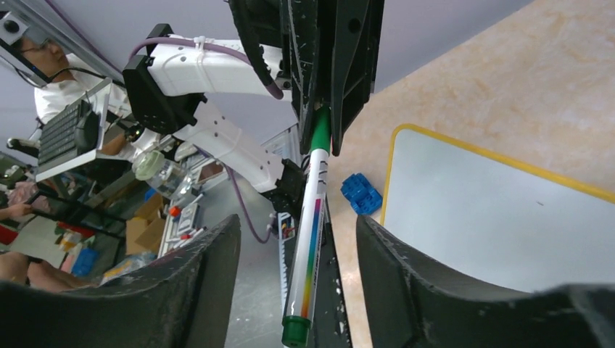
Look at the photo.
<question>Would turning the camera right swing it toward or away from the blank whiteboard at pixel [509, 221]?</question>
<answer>Toward.</answer>
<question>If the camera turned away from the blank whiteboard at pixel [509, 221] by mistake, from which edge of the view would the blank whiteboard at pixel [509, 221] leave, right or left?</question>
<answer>Right.</answer>
